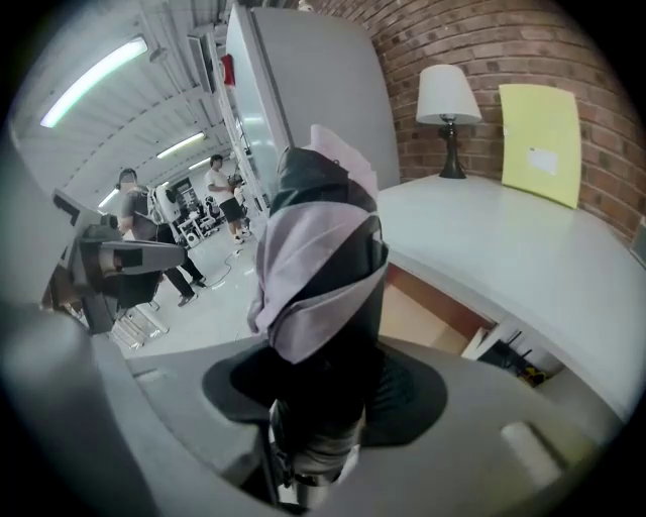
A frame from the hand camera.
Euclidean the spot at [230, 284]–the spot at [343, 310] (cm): 204.6
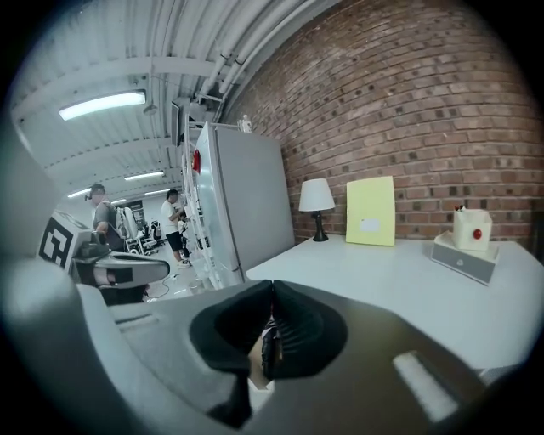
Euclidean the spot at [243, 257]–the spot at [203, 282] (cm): 135.4
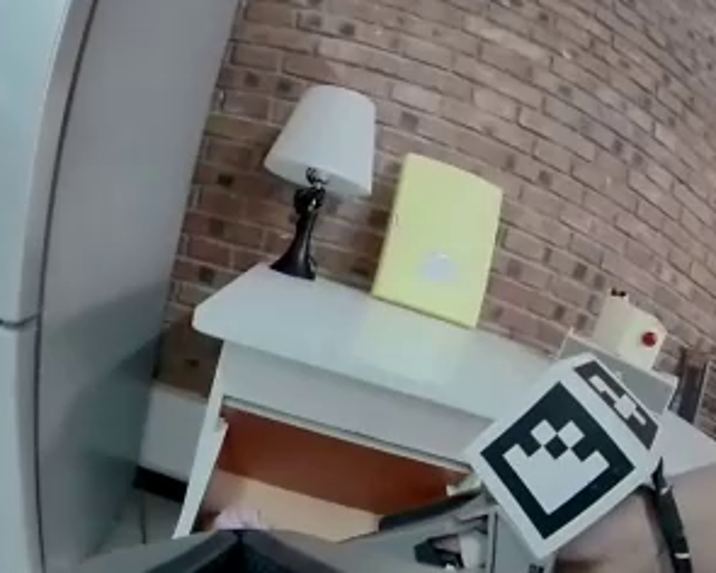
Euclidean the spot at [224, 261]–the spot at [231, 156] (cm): 25.2
